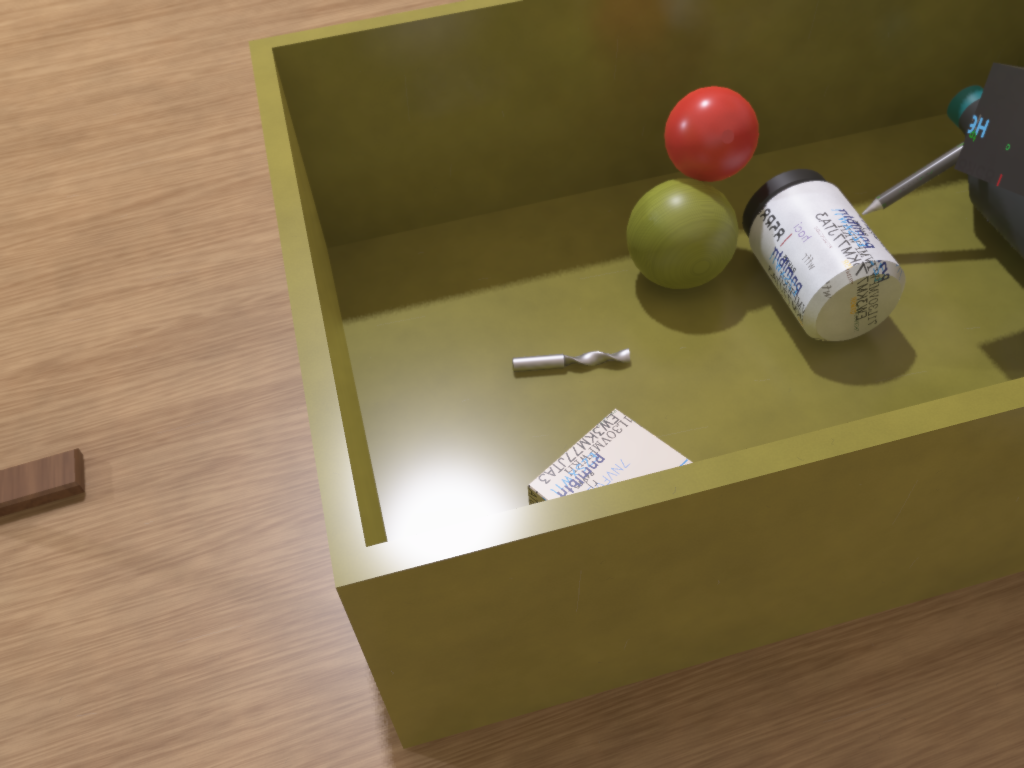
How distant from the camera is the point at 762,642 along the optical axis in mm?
491

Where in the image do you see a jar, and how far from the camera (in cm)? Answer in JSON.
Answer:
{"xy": [822, 256], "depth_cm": 58.6}

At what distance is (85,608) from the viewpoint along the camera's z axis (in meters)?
0.532

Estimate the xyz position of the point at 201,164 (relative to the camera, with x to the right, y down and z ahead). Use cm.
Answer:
(-26.5, -18.7, 79.8)

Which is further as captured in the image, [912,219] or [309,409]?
[912,219]

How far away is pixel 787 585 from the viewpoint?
0.445 m

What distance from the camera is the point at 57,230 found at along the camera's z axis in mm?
752

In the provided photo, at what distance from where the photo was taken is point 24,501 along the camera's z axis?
1.871ft

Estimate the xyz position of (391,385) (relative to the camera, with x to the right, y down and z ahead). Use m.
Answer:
(-0.080, 0.001, 0.622)

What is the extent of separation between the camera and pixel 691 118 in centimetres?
60.3

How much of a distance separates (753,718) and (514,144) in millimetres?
425

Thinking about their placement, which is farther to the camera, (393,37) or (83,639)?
(393,37)

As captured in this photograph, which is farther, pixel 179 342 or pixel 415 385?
pixel 179 342

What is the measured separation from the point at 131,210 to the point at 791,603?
59.5cm

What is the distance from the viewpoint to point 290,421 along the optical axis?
61.1cm

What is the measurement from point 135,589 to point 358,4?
0.664m

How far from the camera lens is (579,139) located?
2.300 ft

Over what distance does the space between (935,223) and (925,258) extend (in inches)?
1.62
